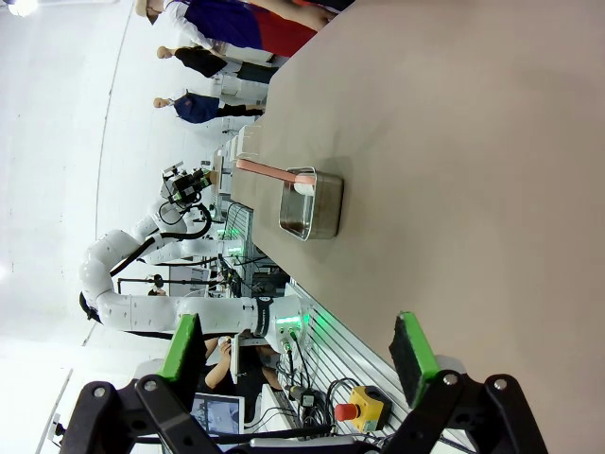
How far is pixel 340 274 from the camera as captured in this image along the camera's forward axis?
0.570 meters

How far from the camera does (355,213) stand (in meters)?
0.535

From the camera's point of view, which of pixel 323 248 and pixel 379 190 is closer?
pixel 379 190

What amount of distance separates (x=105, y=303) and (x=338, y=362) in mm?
669

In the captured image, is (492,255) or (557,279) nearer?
(557,279)

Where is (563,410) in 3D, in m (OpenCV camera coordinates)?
(0.207, 0.141, 0.189)

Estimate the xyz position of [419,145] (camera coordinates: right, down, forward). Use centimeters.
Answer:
(14.3, -10.9, 39.7)

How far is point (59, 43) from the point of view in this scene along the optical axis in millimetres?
3025

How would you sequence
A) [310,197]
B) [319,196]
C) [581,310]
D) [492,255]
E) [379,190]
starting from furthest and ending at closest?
[310,197], [319,196], [379,190], [492,255], [581,310]

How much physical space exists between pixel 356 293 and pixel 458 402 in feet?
1.421

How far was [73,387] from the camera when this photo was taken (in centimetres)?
302.9

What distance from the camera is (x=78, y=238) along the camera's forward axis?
3655 millimetres

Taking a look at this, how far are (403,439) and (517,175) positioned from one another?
27.4 centimetres

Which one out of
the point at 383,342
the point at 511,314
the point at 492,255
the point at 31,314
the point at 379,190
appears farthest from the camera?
the point at 31,314

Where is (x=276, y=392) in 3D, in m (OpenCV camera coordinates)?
(-0.110, 0.648, 1.293)

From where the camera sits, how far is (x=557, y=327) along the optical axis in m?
0.213

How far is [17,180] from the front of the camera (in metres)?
3.191

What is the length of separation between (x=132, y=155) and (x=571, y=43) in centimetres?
422.0

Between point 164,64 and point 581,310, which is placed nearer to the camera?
point 581,310

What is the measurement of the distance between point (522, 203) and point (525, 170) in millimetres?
30

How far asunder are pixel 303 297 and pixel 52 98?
163.80 inches

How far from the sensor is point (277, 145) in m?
0.987

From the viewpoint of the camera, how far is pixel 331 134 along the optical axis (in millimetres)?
640
